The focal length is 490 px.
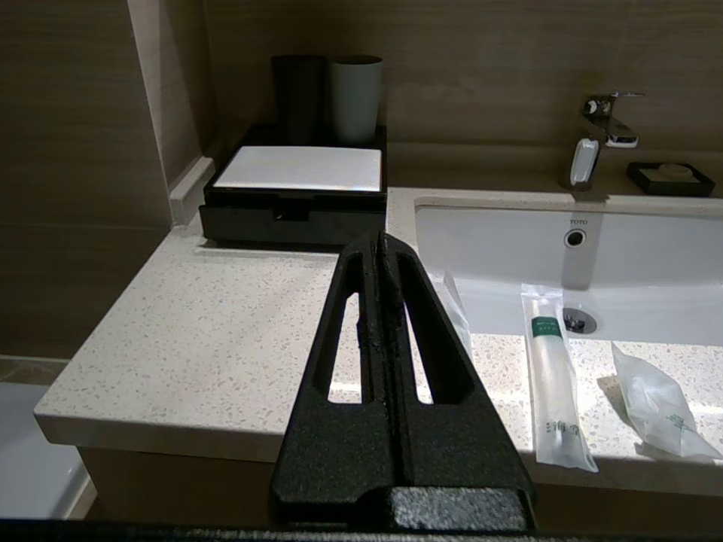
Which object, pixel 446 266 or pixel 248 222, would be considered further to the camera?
pixel 446 266

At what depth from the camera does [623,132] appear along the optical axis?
0.637m

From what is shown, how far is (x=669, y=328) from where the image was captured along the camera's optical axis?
2.271ft

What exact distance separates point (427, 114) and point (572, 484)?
0.566m

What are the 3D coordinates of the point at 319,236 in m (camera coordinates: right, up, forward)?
(-0.049, 0.040, 0.567)

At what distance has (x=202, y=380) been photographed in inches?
15.98

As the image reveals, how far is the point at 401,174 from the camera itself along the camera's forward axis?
77.4cm

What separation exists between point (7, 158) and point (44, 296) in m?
0.220

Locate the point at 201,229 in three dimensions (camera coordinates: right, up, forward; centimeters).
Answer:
(-20.5, 5.3, 61.6)

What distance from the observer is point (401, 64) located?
28.71 inches

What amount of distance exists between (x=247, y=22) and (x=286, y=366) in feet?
1.772

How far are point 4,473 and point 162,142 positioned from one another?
454 mm

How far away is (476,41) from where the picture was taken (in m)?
0.706

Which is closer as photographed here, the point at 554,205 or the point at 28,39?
the point at 28,39

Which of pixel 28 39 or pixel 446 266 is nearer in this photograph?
pixel 28 39

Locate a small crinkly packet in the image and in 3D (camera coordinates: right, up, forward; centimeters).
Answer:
(662,407), at (21.7, -9.9, 36.2)

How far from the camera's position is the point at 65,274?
67.7 cm

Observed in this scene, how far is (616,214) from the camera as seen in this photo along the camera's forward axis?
71.1 cm
